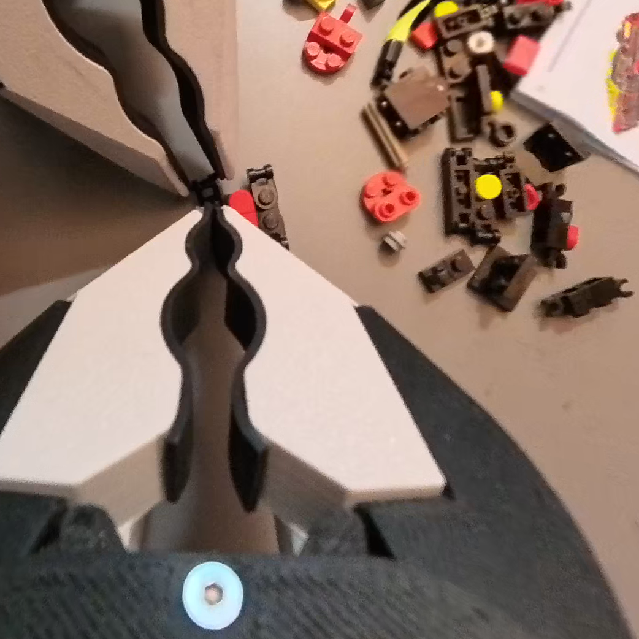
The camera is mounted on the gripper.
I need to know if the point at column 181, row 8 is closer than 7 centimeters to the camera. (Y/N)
N

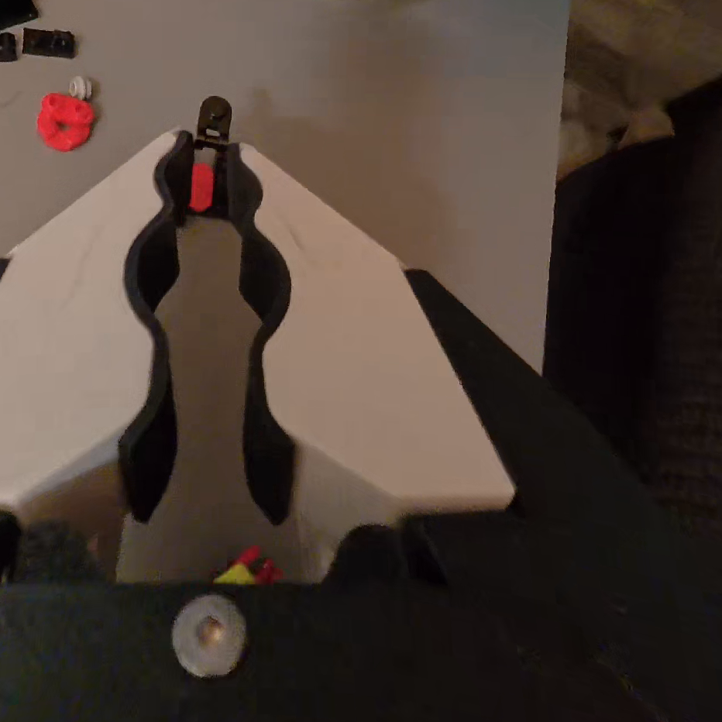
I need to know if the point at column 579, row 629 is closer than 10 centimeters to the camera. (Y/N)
Y

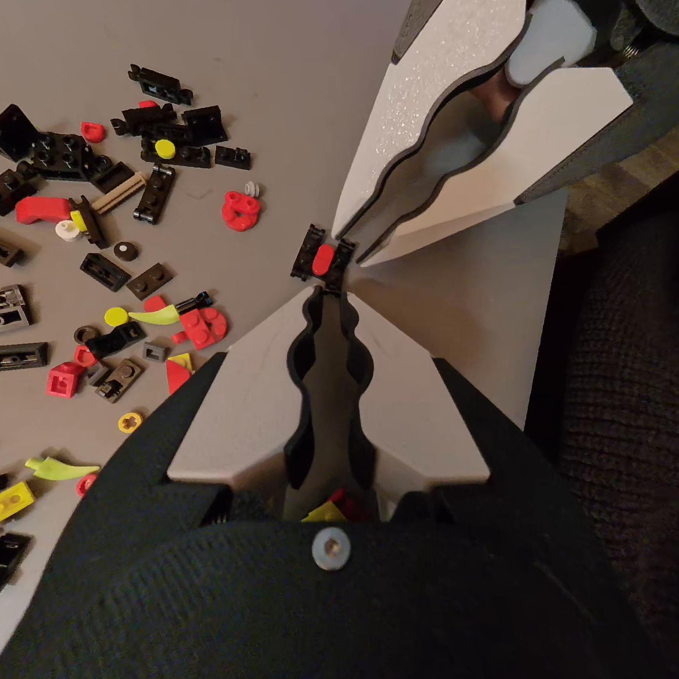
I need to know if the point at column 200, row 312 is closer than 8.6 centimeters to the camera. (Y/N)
N

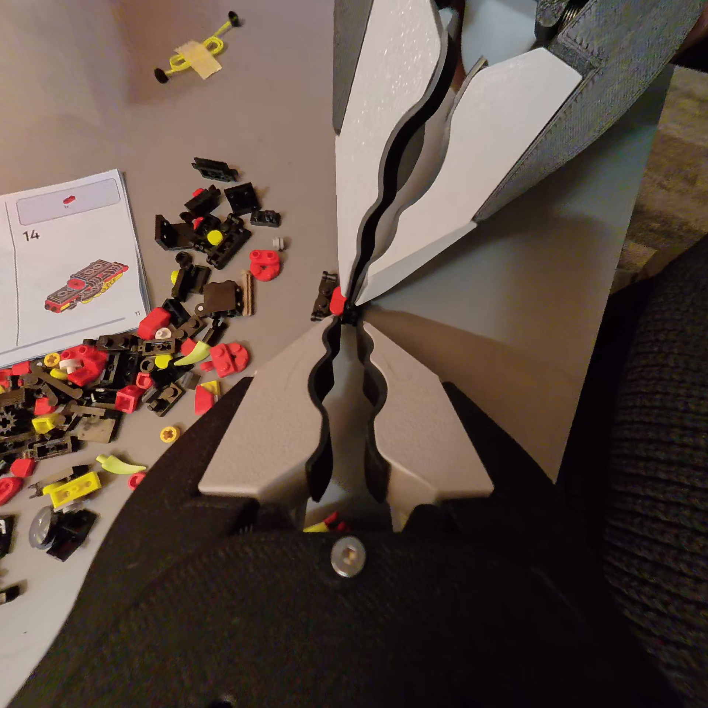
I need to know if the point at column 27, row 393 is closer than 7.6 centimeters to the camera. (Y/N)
N

